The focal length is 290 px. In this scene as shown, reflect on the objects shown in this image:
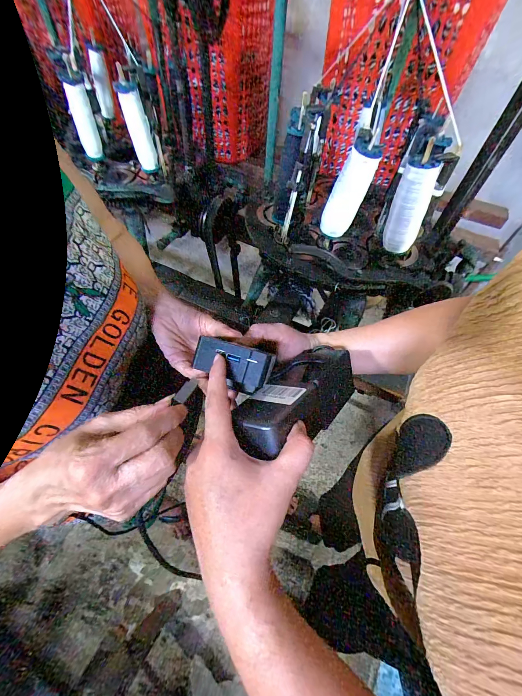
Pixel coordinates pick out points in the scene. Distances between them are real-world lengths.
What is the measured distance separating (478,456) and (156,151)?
0.77 metres

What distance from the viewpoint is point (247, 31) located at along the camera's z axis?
27.52 inches

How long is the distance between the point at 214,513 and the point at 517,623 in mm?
167

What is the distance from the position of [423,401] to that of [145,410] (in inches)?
8.97

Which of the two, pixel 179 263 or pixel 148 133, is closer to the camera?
pixel 148 133

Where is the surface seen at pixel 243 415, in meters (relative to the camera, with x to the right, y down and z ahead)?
(-0.015, 0.058, 0.246)

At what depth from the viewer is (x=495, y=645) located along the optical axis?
0.14 meters

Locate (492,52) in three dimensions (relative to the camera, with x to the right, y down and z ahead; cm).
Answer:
(69.7, -89.1, 86.9)

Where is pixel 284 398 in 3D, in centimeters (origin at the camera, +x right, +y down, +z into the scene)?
(2.1, 4.5, 25.5)

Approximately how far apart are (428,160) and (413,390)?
1.256 feet

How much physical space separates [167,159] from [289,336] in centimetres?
57.4

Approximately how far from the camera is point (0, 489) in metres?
0.22

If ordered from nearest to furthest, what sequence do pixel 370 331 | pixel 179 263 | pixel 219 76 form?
pixel 370 331 → pixel 219 76 → pixel 179 263

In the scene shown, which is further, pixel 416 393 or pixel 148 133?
pixel 148 133

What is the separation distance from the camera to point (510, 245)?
3.970 ft

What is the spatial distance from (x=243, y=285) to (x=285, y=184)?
1.00 meters

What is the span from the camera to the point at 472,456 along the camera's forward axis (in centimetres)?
19.7

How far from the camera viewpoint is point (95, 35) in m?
0.60

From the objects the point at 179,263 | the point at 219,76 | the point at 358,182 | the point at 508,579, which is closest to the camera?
the point at 508,579

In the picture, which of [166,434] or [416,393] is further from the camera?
[416,393]

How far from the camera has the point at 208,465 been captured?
0.683 feet

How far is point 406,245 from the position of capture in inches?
21.27

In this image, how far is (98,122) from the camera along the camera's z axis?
702 millimetres
